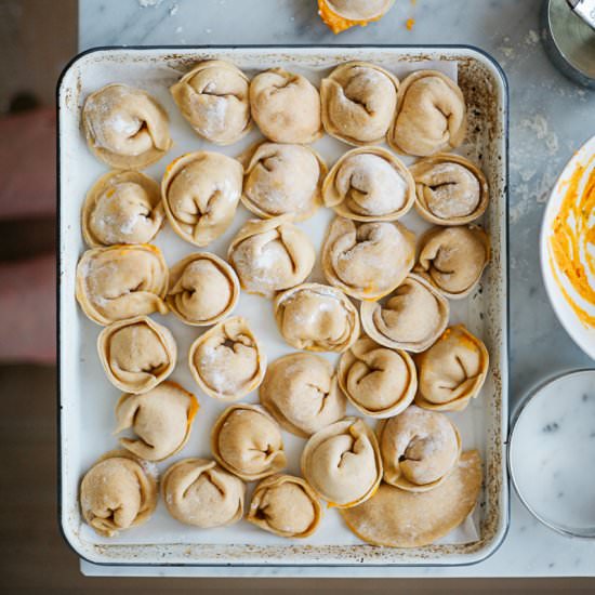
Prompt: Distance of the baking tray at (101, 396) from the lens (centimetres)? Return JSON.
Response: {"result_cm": 85}

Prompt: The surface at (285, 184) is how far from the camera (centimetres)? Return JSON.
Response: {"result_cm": 82}

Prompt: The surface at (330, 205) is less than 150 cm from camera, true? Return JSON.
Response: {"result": true}

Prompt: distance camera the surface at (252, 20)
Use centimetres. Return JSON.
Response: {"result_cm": 87}

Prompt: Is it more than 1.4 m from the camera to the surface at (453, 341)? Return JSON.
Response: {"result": false}

